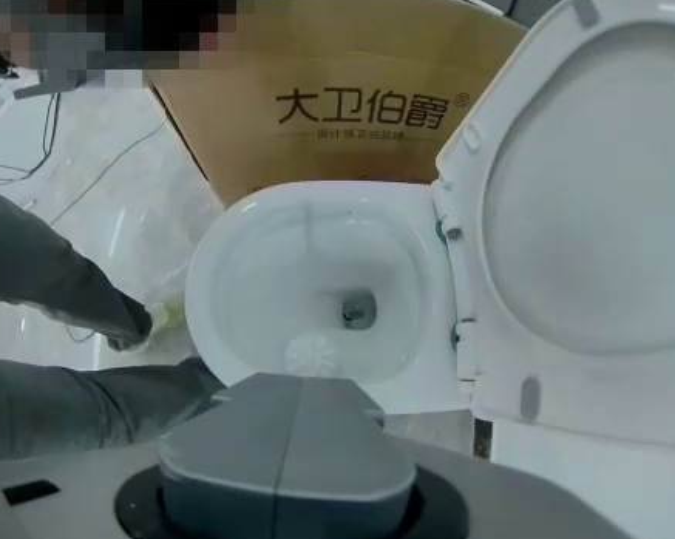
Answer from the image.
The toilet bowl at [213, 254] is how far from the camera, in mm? 338
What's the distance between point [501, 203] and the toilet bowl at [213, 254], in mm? 396
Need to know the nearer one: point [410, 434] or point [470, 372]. point [470, 372]
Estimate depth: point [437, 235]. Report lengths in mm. 370
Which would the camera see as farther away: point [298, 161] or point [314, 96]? point [298, 161]
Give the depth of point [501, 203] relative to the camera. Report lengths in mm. 254
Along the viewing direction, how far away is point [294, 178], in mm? 611
